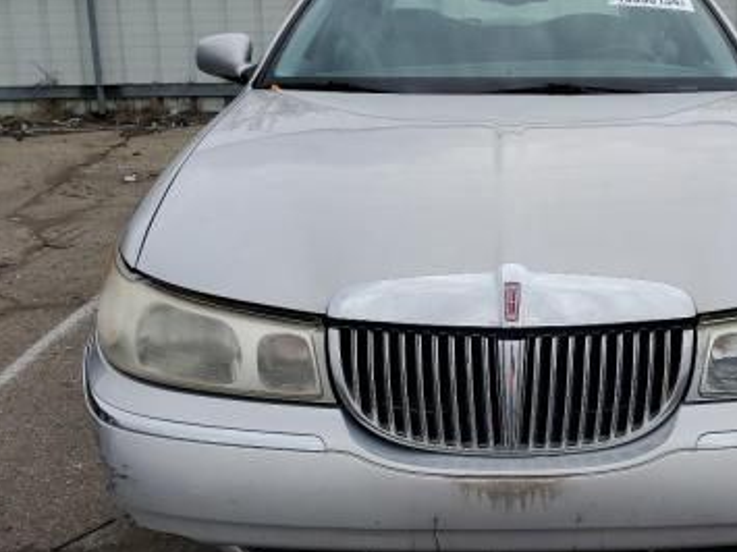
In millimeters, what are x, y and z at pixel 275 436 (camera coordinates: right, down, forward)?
(-169, 296, 1971)

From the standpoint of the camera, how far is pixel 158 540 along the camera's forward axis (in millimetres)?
2928

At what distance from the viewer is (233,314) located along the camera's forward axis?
2.08 m

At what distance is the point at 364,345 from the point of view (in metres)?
1.97

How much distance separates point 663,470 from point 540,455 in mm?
225

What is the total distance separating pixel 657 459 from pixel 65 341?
10.5ft

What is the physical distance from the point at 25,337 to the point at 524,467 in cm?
321

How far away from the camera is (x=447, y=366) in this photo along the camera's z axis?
193 centimetres

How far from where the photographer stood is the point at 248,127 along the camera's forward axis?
2891 mm

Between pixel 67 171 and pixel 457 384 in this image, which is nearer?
pixel 457 384

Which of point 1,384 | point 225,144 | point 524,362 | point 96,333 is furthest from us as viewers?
point 1,384

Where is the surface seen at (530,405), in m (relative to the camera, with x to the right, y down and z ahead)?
(0.30, 0.24, 1.92)

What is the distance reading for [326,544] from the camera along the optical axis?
78.0 inches

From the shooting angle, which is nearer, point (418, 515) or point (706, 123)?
point (418, 515)

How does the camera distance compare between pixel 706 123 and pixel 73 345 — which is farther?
pixel 73 345

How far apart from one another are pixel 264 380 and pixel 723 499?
880 millimetres

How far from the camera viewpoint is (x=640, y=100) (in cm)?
299

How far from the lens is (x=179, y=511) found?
204 centimetres

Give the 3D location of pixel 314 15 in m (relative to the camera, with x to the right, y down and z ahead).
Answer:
(-0.18, -0.91, 3.69)

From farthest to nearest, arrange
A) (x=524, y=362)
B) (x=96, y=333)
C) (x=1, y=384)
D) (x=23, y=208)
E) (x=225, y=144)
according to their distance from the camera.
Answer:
(x=23, y=208) > (x=1, y=384) > (x=225, y=144) > (x=96, y=333) > (x=524, y=362)

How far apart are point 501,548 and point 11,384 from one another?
8.74ft

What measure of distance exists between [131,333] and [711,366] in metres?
1.14

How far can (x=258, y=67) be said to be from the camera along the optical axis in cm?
357
